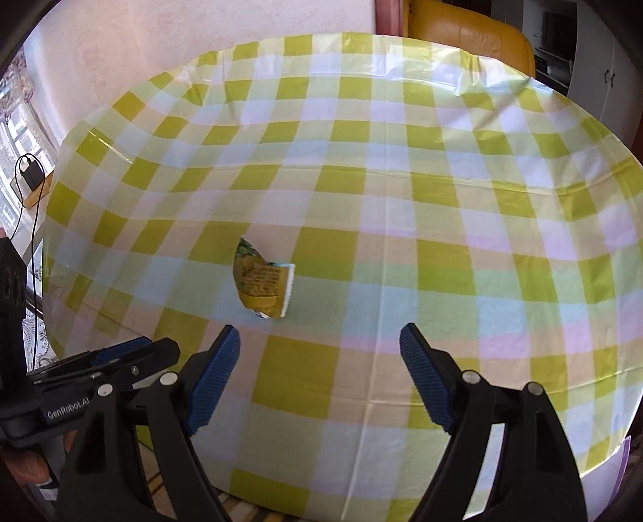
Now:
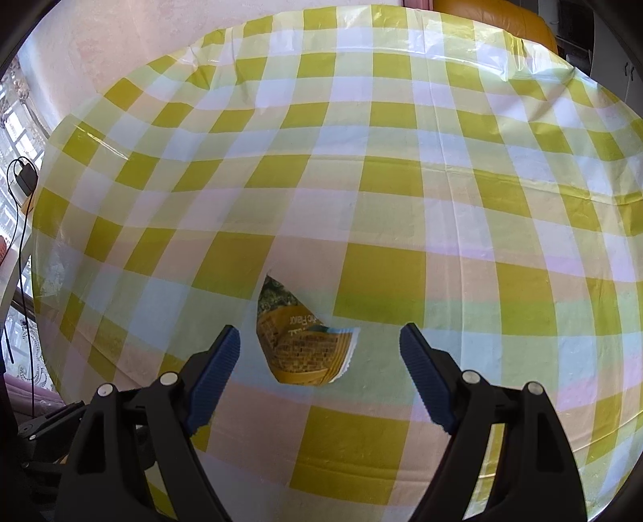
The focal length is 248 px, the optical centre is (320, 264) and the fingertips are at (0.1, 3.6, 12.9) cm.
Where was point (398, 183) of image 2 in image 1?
[345, 185]
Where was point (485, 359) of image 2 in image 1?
[402, 307]
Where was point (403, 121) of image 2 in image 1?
[358, 135]
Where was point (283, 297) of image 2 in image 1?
[251, 251]
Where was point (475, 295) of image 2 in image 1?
[396, 261]
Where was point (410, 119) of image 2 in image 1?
[364, 133]
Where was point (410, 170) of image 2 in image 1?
[356, 174]
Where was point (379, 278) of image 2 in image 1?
[321, 249]
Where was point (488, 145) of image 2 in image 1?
[429, 152]
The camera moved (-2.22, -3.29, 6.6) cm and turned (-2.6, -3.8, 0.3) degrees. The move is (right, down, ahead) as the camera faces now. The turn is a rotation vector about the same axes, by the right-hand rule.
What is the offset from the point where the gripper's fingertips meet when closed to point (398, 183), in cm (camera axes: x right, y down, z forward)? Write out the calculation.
Same point in image 1: (345, 185)
Lens distortion: too large to triangulate
Estimated depth ≈ 20.2 cm
Right of the camera ≈ 6.9 cm
Down from the camera ≈ -7.1 cm
From the fingertips = (right, down, depth) - fingertips = (6.9, -7.1, 20.2) - (0.1, 3.6, 12.9) = (6.8, -10.7, 7.3) cm
Would closing now pinch that exact spot? no
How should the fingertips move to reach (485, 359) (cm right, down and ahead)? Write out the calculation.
Same point in image 1: (402, 307)
Lens distortion: too large to triangulate
Estimated depth ≈ 11.8 cm
Right of the camera ≈ 10.0 cm
Down from the camera ≈ 5.8 cm
From the fingertips = (right, down, depth) - fingertips = (10.0, 5.8, 11.8) - (0.1, 3.6, 12.9) = (9.9, 2.2, -1.1) cm
Would closing now pinch that exact spot? no
